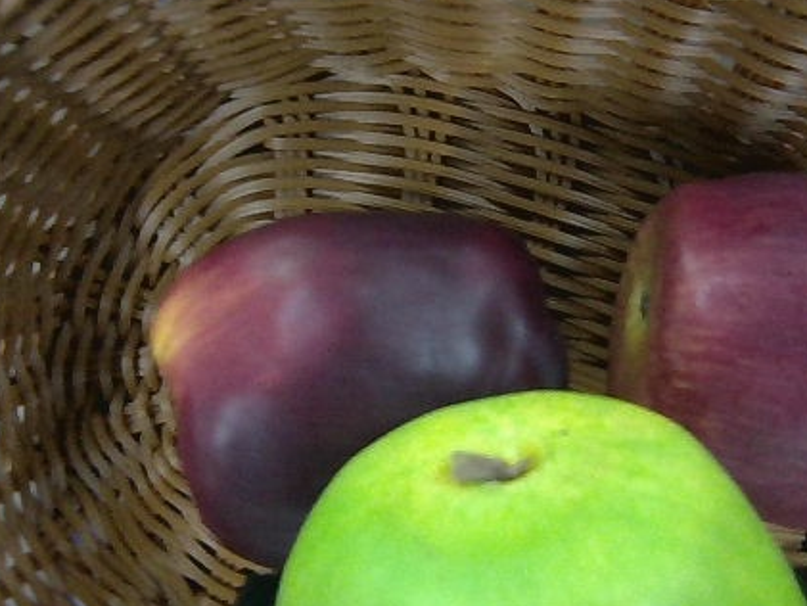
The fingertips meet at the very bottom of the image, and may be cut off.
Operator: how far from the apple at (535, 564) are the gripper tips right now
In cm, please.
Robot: 4.7
